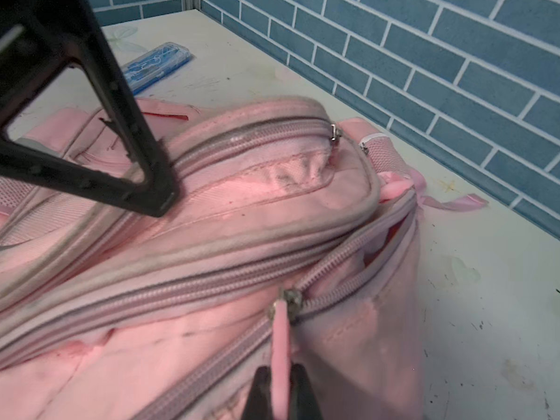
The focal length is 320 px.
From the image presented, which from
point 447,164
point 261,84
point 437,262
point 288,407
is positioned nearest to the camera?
point 288,407

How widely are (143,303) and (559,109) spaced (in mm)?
492

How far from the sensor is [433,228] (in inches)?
15.76

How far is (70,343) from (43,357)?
14 millimetres

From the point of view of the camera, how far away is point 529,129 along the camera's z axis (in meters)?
0.414

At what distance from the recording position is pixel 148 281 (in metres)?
0.120

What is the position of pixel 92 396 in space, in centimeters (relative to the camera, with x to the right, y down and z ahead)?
(-6.9, 6.3, 11.6)

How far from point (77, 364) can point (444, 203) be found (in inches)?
17.18

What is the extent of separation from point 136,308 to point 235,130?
0.258ft

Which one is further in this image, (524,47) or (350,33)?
(350,33)

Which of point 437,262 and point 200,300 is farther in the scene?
point 437,262

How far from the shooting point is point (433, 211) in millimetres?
419

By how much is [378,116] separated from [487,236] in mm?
256

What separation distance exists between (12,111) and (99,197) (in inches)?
1.33

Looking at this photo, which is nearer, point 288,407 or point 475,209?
point 288,407

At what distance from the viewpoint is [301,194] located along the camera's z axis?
14.4 centimetres

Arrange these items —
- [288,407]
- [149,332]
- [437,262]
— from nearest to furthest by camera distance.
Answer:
[288,407], [149,332], [437,262]

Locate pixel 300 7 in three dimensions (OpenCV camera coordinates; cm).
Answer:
(3.8, -34.6, 56.8)

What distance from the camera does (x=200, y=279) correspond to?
12.0cm

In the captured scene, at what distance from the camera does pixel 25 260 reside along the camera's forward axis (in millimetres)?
149

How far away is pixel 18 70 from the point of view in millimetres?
87

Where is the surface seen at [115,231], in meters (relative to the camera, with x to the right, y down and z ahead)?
(-0.070, 0.009, 0.133)

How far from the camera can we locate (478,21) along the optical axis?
398 mm
